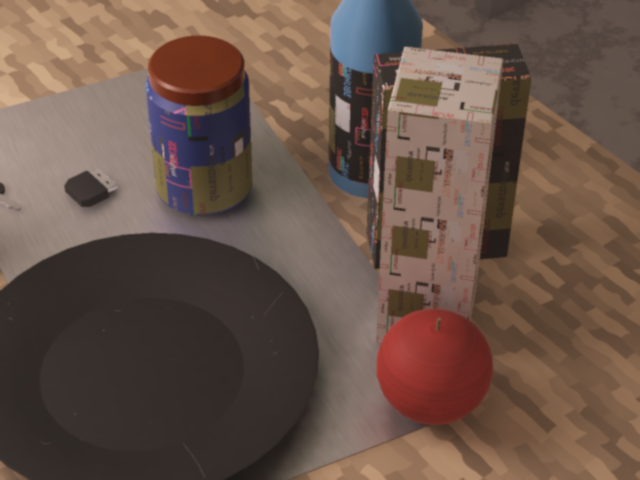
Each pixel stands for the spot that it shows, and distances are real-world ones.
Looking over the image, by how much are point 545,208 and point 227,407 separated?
0.319m

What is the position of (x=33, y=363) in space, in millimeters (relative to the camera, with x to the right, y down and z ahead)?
(-199, 86, 979)

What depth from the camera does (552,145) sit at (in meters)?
1.168

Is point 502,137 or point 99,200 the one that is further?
point 99,200

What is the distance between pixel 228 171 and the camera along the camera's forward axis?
107.1 cm

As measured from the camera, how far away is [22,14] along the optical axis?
4.266 ft

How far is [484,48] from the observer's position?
977mm

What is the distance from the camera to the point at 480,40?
274.9 centimetres

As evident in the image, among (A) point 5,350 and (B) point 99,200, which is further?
(B) point 99,200

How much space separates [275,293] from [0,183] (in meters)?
0.261

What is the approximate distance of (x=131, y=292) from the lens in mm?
1030

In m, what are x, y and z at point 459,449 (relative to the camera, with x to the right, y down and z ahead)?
(0.093, 0.139, 0.936)

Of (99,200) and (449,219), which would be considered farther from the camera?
(99,200)

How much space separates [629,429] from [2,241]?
1.596 feet

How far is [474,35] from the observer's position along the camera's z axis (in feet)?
9.060

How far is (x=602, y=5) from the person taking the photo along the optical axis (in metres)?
2.841

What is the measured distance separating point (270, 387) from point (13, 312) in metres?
0.196
